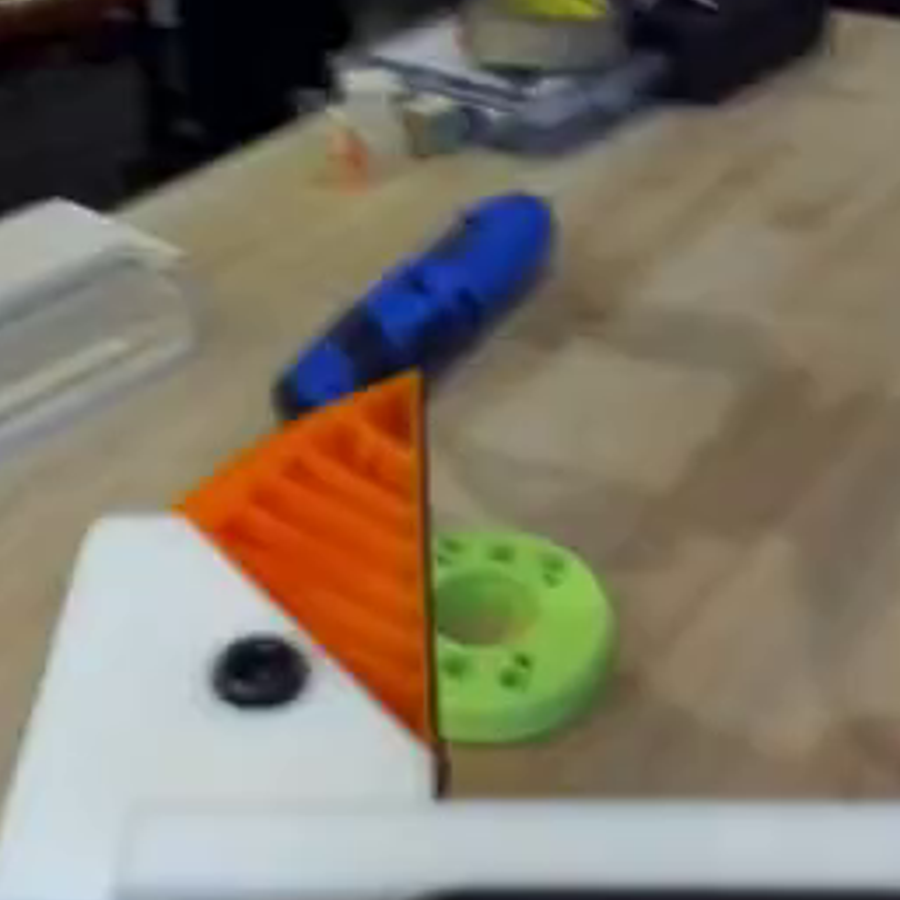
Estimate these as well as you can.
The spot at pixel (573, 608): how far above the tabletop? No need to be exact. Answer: approximately 0.02 meters
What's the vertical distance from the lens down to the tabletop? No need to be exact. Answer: approximately 0.32 meters
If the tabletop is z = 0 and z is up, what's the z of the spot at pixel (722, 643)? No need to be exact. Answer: approximately 0.00 meters
